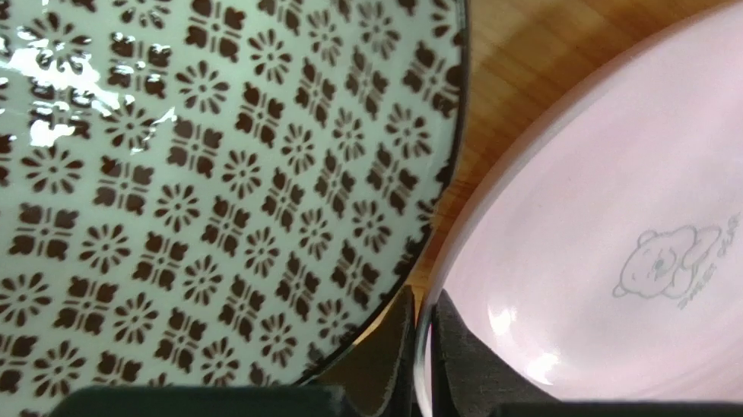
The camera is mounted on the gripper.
Suppose two copies of the pink plate at <671, 267> slid sideways at the same speed in opposite directions. Which way, left or right, is the one that exits the photo last going?
Answer: Left.
On which side should I place a label so it sits over the pink plate at <671, 267>, right or left?
Answer: Right.
